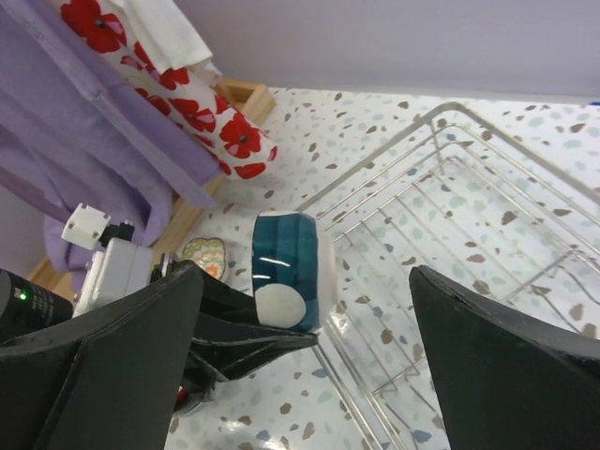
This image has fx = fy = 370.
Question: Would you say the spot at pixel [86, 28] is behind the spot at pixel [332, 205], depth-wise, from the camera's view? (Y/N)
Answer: N

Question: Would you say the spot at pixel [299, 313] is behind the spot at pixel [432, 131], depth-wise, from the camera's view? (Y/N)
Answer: N

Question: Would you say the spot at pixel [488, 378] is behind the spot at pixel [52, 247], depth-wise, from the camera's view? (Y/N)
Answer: N

